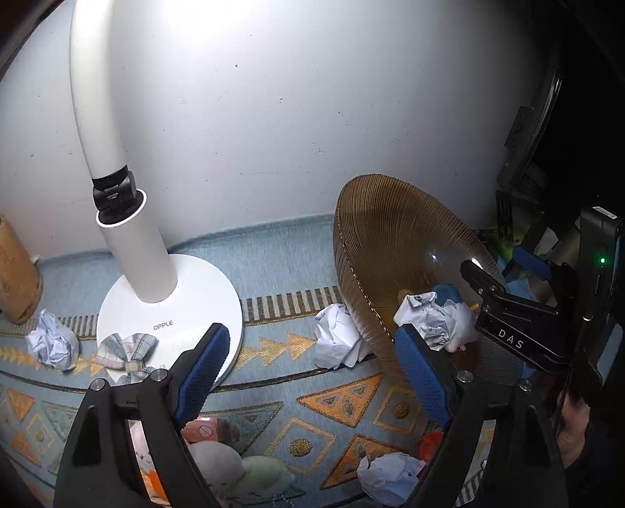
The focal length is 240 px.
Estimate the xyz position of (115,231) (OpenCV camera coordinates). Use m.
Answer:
(-0.135, -0.021, 0.126)

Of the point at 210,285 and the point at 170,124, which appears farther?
the point at 210,285

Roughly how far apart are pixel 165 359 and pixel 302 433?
0.430 ft

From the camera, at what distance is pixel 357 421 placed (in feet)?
0.574

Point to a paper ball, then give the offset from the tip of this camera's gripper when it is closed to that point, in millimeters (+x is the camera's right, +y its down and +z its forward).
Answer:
(338,342), offset (23, 30, 51)

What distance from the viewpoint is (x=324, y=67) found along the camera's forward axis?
156mm

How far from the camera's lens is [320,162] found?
23.4 cm

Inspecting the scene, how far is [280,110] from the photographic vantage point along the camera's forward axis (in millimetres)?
180

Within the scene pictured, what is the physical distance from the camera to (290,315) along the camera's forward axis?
0.770ft

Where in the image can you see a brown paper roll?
(18,269)

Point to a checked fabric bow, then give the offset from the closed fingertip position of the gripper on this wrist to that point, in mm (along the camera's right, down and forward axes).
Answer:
[127, 354], offset (-149, 42, 13)

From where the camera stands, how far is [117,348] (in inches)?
5.73

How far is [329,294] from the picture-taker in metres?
0.259

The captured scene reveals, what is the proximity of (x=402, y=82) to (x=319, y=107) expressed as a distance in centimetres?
9.2

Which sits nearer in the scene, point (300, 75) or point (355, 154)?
point (300, 75)

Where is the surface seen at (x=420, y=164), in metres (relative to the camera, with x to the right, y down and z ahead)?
(0.139, -0.122, 0.264)

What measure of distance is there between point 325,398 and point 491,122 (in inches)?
15.86

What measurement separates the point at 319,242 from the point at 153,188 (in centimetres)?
20.2

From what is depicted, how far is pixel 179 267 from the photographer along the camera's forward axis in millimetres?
225

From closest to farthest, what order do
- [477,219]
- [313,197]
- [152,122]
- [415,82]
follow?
1. [152,122]
2. [415,82]
3. [313,197]
4. [477,219]
